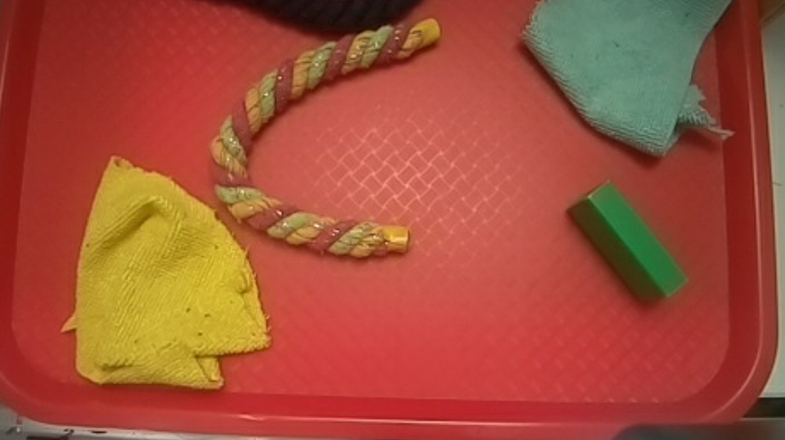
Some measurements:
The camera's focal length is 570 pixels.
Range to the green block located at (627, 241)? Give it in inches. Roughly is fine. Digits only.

10

